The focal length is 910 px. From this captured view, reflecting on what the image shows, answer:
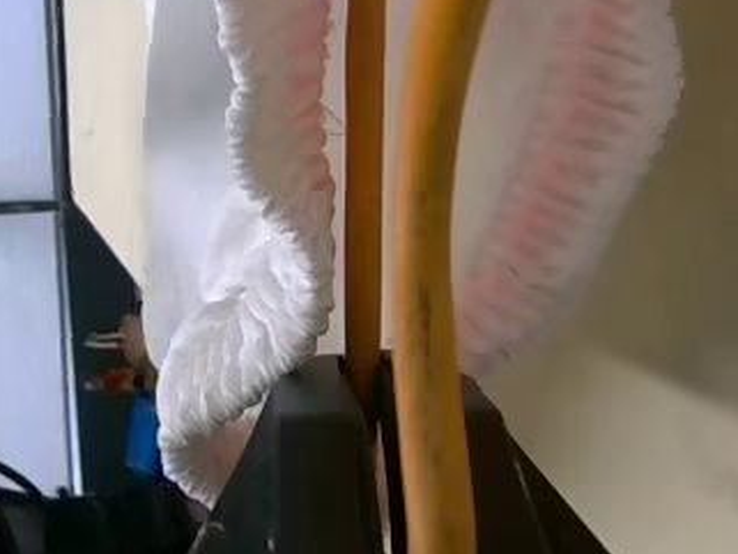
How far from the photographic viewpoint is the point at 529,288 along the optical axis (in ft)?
0.326

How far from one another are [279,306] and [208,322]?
15mm

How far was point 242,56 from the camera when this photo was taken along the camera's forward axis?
8.3 centimetres

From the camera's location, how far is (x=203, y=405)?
0.328 ft

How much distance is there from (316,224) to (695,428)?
86 mm

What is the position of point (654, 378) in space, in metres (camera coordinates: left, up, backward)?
(-0.046, -0.017, -0.153)

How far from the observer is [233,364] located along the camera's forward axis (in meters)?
0.096

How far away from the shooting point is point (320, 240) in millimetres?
88

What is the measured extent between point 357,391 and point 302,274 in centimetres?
1.3

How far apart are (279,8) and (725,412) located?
0.318 feet

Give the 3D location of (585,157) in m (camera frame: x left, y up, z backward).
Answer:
(-0.022, 0.012, -0.094)

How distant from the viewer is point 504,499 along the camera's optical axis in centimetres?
7.0

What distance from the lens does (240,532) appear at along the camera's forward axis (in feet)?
0.217

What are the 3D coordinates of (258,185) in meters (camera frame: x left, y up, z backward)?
(0.011, 0.009, -0.088)

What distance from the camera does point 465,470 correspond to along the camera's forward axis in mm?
66

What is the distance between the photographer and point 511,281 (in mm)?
99

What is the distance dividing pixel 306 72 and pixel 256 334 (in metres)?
0.028
